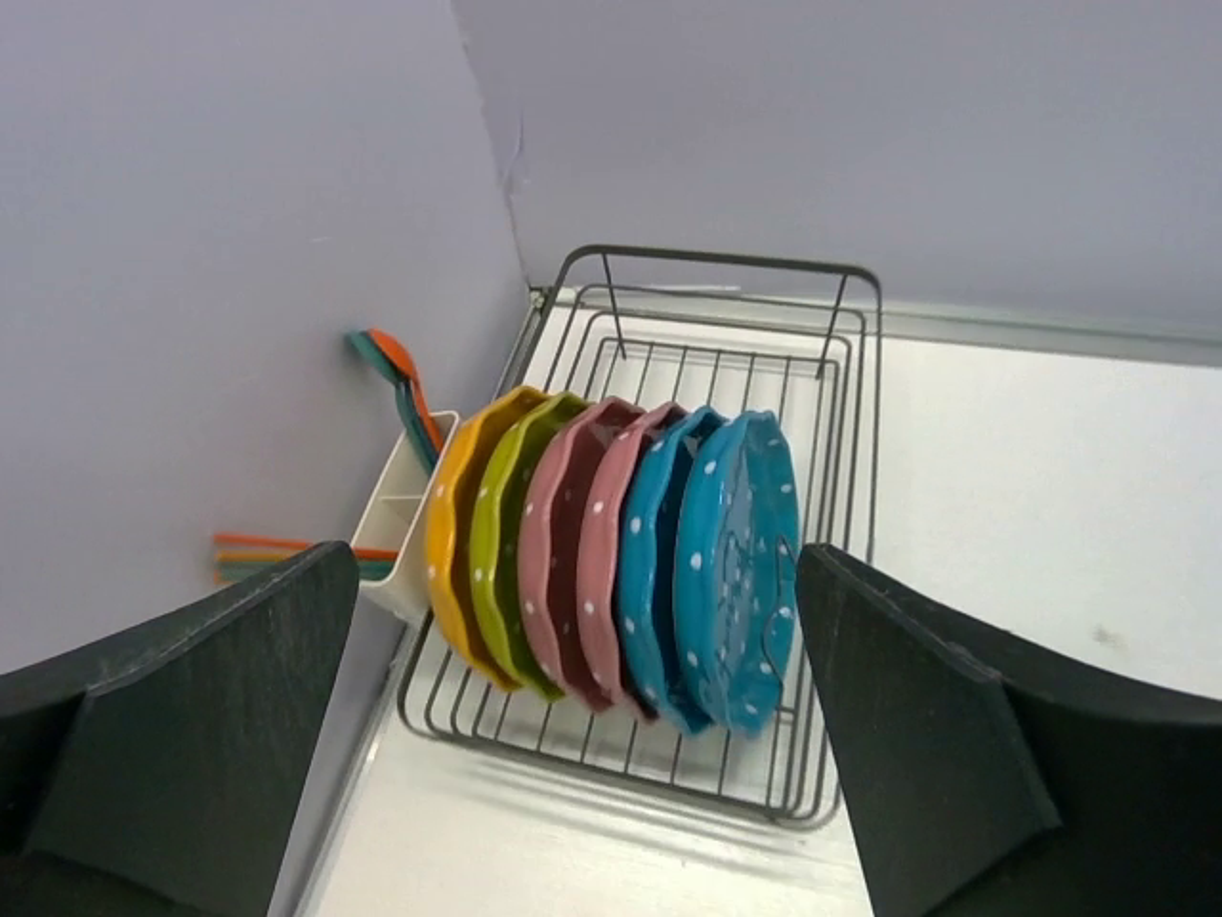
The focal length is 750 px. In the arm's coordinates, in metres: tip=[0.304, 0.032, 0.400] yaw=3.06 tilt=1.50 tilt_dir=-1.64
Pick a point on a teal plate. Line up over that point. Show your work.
Teal plate: at (655, 495)
Where the gripper would land: (669, 857)
Error right in the image ≈ 0.009 m
Error up in the image ≈ 0.141 m
Image right, in the arm's axes = (cos(yaw), sin(yaw)) = (cos(3.06), sin(3.06)) = (-0.997, 0.082)
Image up, in the arm's axes = (-sin(yaw), cos(yaw)) = (-0.082, -0.997)
Move = error right * image right + error up * image up = 0.009 * (-0.997, 0.082) + 0.141 * (-0.082, -0.997) = (-0.021, -0.140) m
Target = tip + move = (0.304, 0.032) + (-0.021, -0.140) = (0.283, -0.108) m
Distance to move = sqrt((-0.021)^2 + (-0.140)^2) = 0.142 m
Lined up to begin with (within 0.02 m)? 0.142 >= 0.02, so no
